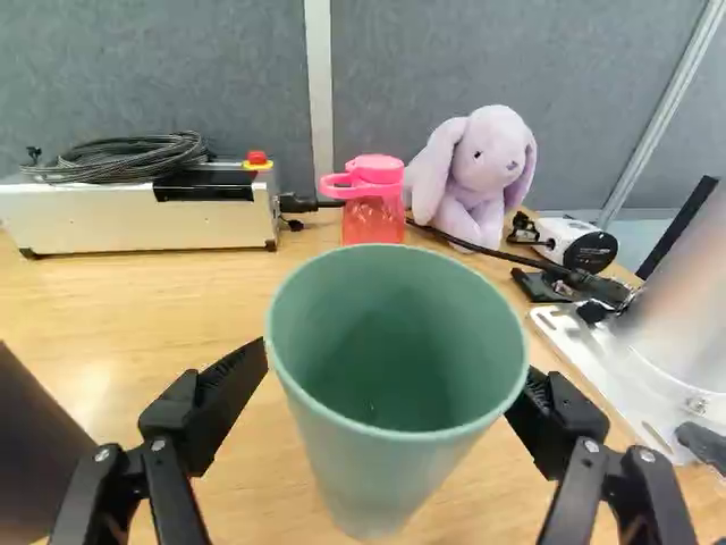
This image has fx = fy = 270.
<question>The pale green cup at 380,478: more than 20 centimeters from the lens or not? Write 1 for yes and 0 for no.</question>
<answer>0</answer>
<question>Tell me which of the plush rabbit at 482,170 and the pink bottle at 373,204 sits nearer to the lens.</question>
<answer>the pink bottle</answer>
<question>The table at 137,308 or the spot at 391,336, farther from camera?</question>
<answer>the table at 137,308</answer>
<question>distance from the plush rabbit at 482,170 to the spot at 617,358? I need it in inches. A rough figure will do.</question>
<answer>roughly 11 inches</answer>
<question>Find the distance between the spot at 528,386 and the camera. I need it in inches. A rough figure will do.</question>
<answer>roughly 5 inches</answer>
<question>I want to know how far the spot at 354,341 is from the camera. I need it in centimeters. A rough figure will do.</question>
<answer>roughly 15 centimeters</answer>
